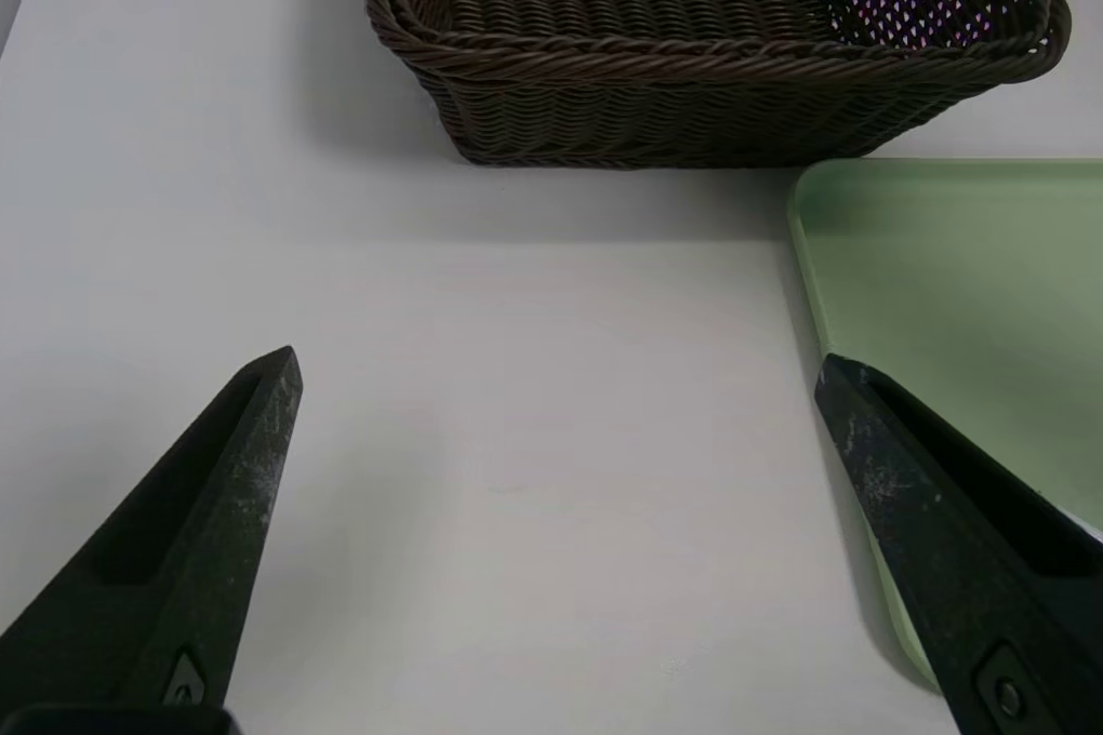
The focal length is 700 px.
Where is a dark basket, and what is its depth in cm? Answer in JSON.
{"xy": [676, 107], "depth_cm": 31.1}
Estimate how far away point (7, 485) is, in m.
0.287
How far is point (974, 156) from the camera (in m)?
0.391
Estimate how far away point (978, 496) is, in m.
0.092
